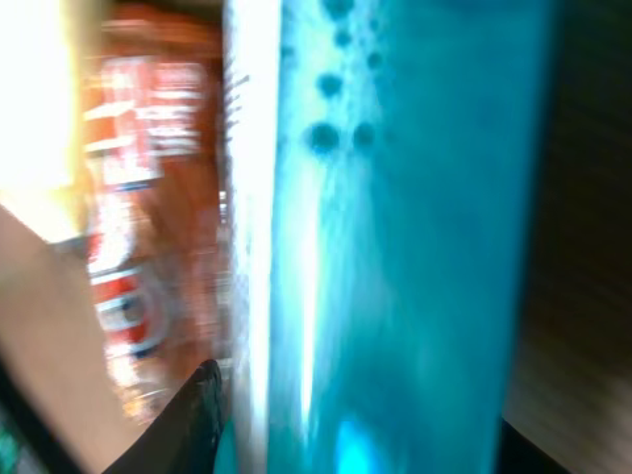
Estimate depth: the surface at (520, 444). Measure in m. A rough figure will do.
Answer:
0.06
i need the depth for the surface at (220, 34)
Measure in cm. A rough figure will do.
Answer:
12
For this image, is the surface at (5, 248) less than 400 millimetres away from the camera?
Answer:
yes
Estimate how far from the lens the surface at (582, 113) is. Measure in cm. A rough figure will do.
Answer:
8
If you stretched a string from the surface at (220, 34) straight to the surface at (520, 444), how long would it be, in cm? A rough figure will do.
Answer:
12
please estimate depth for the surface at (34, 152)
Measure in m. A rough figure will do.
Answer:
0.13
